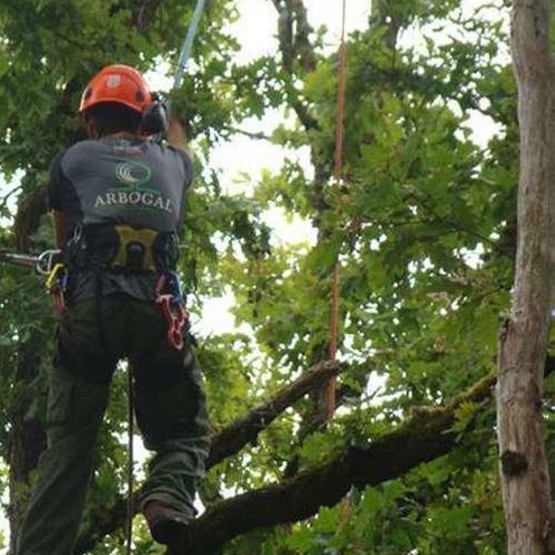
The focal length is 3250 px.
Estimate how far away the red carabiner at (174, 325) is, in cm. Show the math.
Opposite edges: (165, 294), (182, 348)
Actual size: about 21.8 cm
Apparent size = sqrt((182 - 165)^2 + (348 - 294)^2) = 57 px
Depth = focal length * actual size / apparent size = 3250 * 21.8 / 57 = 1243.0 cm
